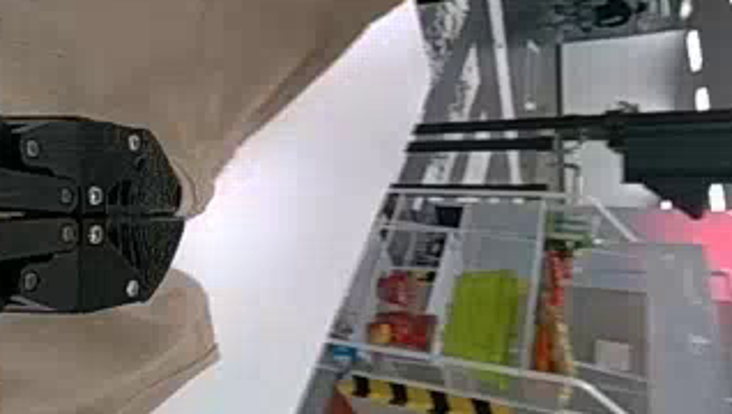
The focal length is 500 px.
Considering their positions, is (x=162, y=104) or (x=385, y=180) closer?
(x=162, y=104)

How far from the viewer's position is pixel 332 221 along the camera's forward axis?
0.61 meters

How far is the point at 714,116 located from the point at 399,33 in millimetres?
1600

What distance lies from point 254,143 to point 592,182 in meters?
9.10

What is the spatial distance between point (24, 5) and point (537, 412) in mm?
2215

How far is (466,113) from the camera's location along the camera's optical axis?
14.582 ft

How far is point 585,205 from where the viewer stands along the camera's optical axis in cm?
180.3

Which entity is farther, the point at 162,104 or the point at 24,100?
the point at 162,104

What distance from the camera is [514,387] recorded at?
1.58m

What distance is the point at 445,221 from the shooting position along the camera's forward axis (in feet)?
9.35

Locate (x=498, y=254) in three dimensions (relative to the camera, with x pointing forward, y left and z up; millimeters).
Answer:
(2239, -586, -210)

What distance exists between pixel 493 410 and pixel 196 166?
6.619 feet

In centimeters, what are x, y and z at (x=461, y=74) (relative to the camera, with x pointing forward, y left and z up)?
(425.5, -80.2, 111.8)

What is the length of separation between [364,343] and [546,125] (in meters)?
1.17

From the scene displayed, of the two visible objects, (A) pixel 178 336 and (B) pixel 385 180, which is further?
(B) pixel 385 180

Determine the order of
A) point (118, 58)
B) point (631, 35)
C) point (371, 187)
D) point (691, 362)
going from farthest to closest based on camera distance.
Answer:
point (631, 35) → point (691, 362) → point (371, 187) → point (118, 58)

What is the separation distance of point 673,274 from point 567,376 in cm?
67.0

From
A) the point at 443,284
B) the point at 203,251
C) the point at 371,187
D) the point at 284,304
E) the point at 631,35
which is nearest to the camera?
the point at 203,251

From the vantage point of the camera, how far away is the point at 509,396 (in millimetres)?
1620

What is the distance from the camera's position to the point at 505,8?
233.05 inches

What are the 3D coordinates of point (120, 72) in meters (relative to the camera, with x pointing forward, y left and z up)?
(0.320, 0.160, 0.088)

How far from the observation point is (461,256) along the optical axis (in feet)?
7.65

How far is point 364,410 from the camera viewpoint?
2527 millimetres
